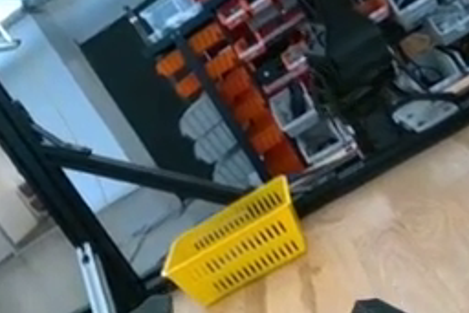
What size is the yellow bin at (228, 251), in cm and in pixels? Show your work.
True size: about 14.2 cm
Edge pixels: (174, 282), (293, 213)
Size in pixels = sqrt((293 - 174)^2 + (282 - 213)^2) = 138 px
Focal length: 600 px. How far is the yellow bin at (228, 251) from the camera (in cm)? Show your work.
Depth = focal length * true size / size in pixels = 600 * 14.2 / 138 = 61.7 cm
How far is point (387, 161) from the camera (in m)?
0.67
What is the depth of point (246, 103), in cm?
258.1
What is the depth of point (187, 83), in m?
2.67
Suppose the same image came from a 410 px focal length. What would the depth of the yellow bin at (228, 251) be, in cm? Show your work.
Depth = focal length * true size / size in pixels = 410 * 14.2 / 138 = 42.2 cm
